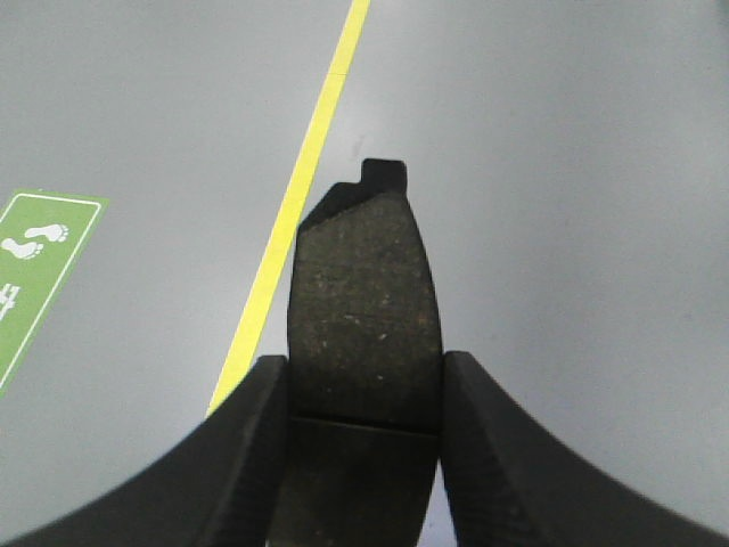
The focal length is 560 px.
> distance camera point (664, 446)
I'd estimate 1.02 m.
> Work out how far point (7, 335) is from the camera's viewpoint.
It's roughly 1.23 m from the lens.
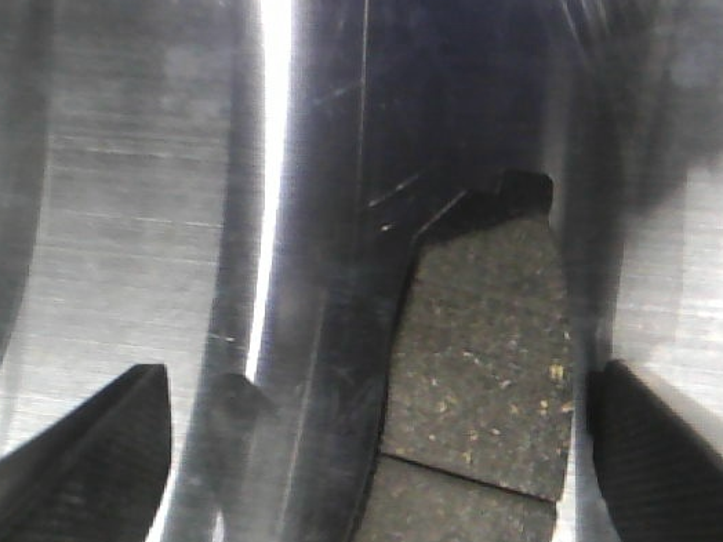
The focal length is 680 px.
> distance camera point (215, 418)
I'd estimate 0.15 m.
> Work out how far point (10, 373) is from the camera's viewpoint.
It's roughly 0.15 m from the lens.
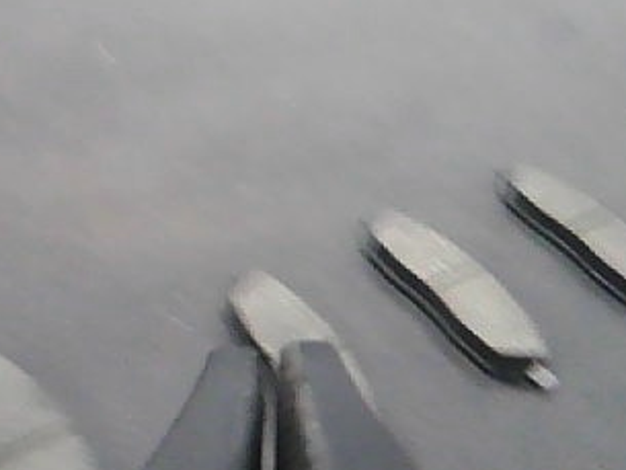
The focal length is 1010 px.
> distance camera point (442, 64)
I'd estimate 0.65 m.
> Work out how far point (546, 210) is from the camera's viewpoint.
It's roughly 0.52 m from the lens.
